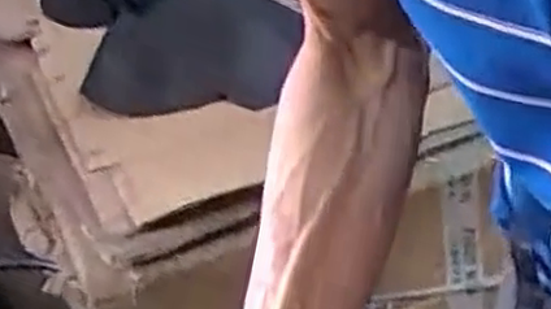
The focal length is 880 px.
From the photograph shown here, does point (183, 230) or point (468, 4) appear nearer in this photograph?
point (468, 4)

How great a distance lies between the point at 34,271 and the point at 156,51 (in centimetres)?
57.2

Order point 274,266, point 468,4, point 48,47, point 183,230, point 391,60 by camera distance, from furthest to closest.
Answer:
point 48,47 > point 183,230 > point 391,60 > point 274,266 > point 468,4

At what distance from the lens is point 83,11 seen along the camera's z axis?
124.9 centimetres

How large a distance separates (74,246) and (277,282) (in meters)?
0.494

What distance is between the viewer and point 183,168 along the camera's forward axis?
100.7 centimetres

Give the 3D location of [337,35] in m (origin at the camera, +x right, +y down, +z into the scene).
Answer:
(0.034, -0.065, 0.482)

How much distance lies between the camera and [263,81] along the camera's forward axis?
1.096m

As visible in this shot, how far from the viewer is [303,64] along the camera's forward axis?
1.628ft

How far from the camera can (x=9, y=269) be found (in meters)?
1.488

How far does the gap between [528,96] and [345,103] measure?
13.0 cm

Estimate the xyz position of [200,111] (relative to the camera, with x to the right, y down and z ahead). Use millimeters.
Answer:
(-88, -51, 1053)

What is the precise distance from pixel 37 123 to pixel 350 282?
0.675 meters

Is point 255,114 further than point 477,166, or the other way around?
point 255,114

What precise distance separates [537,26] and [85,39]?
951 mm

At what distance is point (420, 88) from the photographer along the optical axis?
0.508 meters

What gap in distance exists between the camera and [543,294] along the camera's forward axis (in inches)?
22.26

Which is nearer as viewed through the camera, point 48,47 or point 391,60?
point 391,60

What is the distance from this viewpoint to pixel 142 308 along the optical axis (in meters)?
0.891

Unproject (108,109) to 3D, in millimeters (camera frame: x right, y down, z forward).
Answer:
(-197, -53, 1054)

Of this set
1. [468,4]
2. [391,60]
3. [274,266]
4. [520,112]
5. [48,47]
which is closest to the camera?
[468,4]

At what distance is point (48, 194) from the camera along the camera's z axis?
3.256ft

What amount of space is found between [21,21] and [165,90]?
1.051 ft
